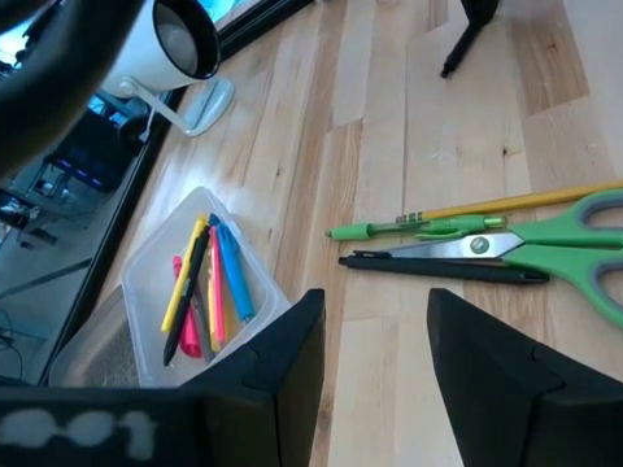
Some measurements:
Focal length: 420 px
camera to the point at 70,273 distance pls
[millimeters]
~3051 millimeters
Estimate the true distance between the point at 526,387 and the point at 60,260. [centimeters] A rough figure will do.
~379 centimeters
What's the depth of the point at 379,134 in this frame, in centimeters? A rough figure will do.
~36 centimeters
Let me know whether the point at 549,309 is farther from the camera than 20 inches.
no
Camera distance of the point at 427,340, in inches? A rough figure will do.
~10 inches
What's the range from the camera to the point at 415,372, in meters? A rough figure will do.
~0.24 meters
